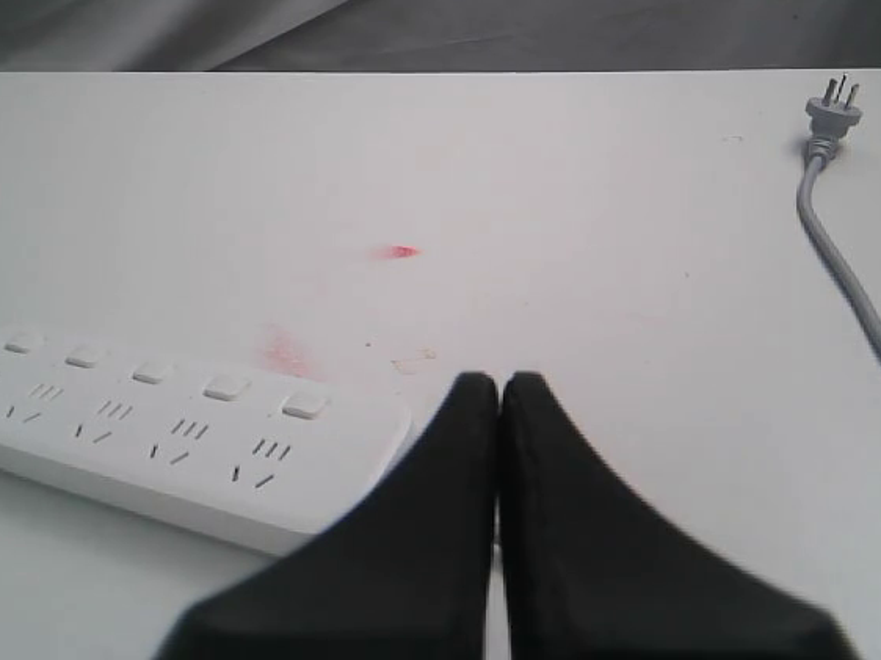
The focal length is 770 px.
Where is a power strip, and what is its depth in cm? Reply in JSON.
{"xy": [248, 456], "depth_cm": 31.3}
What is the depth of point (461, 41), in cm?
124.3
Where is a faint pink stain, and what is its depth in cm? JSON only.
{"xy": [282, 355], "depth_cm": 40.8}
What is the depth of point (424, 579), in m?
0.062
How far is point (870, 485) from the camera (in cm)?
31.0
